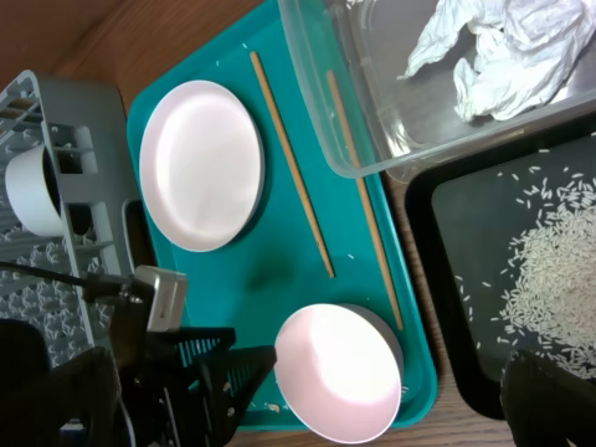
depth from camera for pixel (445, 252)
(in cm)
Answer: Its depth is about 32.9 cm.
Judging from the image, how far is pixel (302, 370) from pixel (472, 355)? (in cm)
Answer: Best guess: 15.3 cm.
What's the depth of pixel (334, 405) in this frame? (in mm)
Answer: The camera is 376 mm from pixel (334, 405).
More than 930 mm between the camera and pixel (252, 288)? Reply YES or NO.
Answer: NO
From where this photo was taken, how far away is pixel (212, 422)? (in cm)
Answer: Roughly 28.1 cm.
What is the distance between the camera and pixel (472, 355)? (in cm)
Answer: 32.2 cm.
